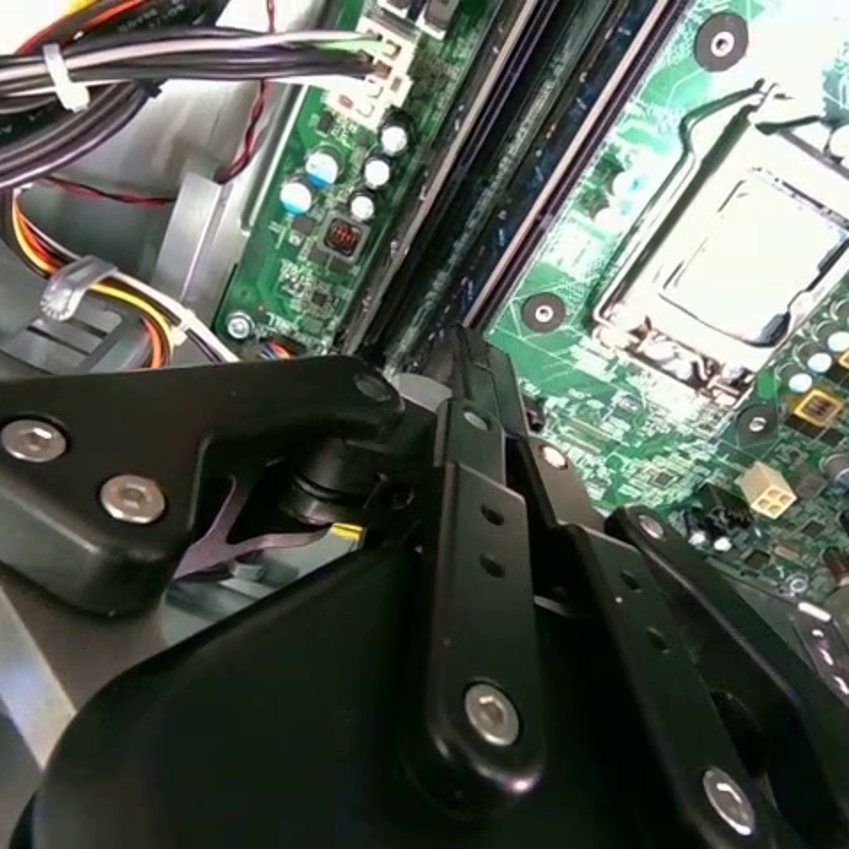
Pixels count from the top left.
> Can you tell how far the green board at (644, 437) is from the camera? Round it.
It's roughly 21 cm from the lens.
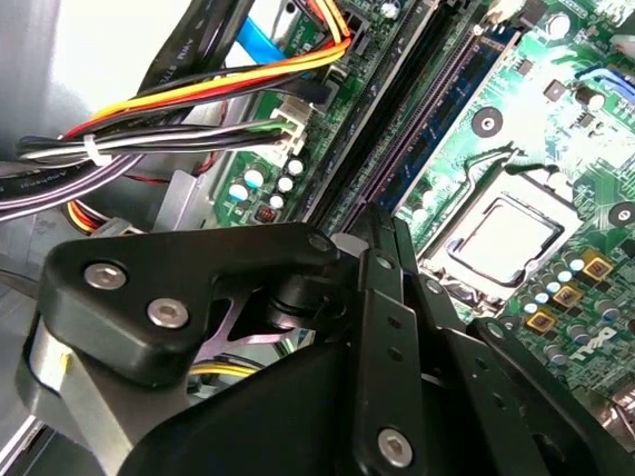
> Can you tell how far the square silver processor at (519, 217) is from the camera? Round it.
It's roughly 19 cm from the lens.
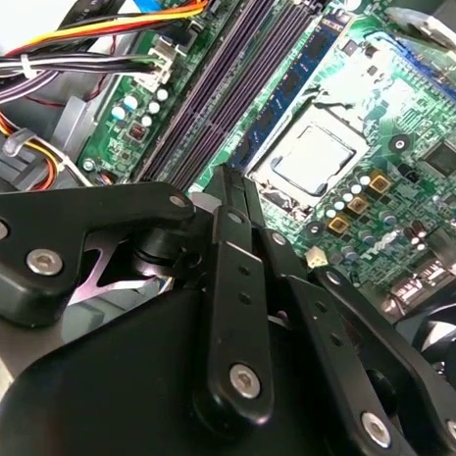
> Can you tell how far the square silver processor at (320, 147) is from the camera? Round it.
It's roughly 23 cm from the lens.
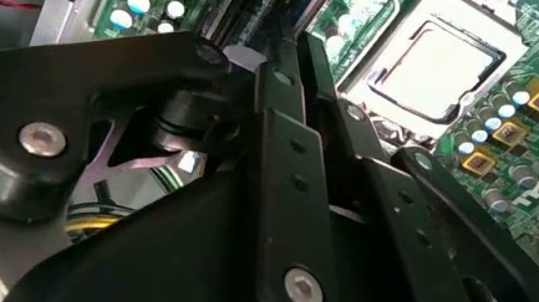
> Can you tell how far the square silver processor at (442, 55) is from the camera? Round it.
It's roughly 18 cm from the lens.
